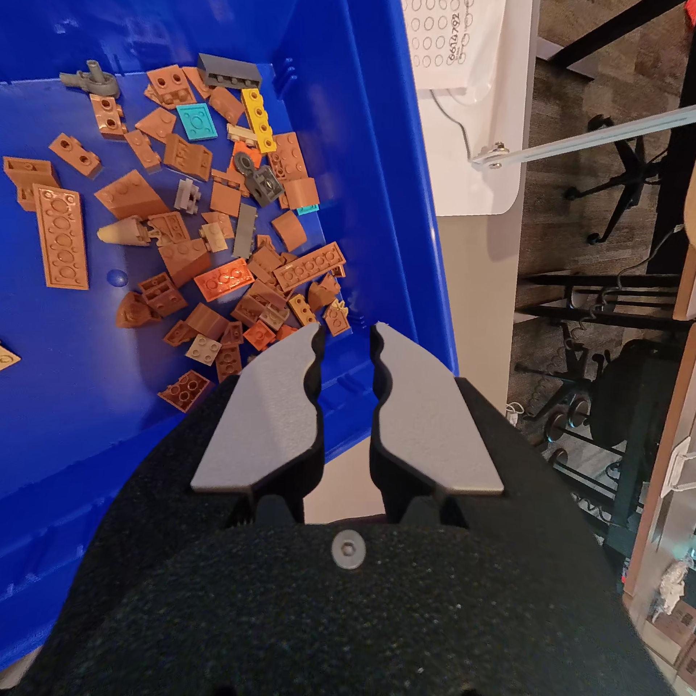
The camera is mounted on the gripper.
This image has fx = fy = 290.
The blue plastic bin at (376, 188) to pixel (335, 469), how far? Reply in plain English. My estimate is 231 millimeters.
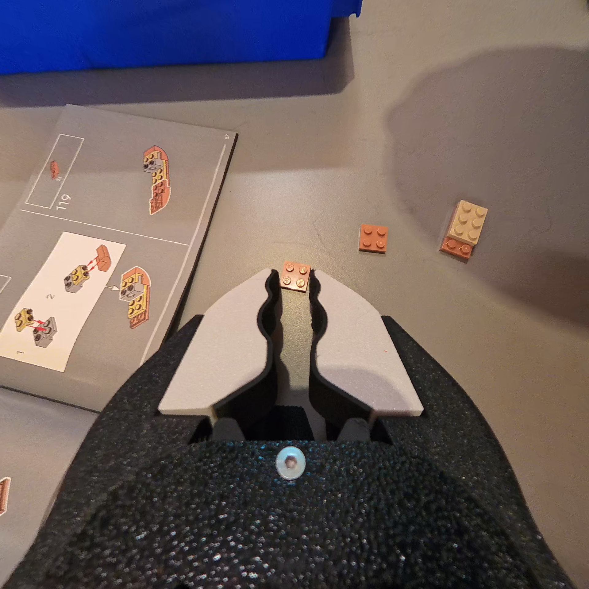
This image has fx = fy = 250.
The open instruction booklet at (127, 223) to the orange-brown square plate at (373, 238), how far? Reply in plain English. My estimate is 153 millimeters.
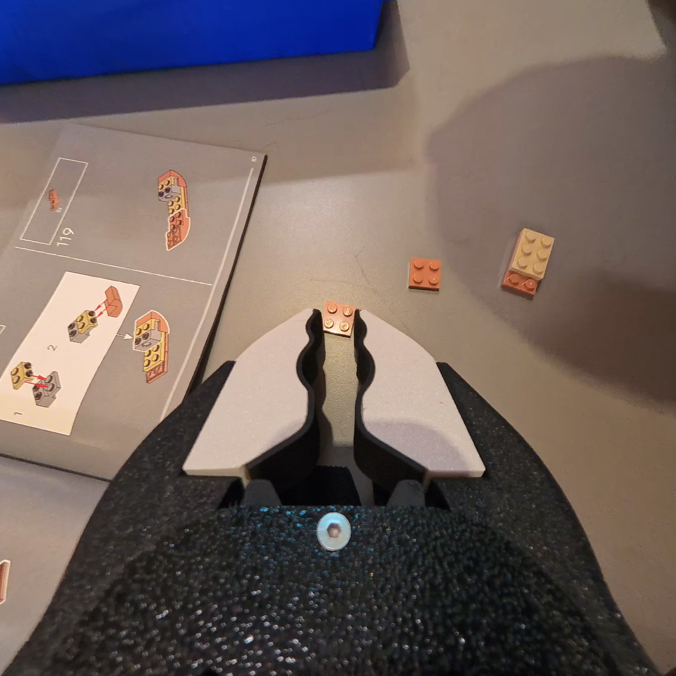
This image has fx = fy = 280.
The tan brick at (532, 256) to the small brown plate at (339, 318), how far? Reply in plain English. My estimate is 105 millimeters.
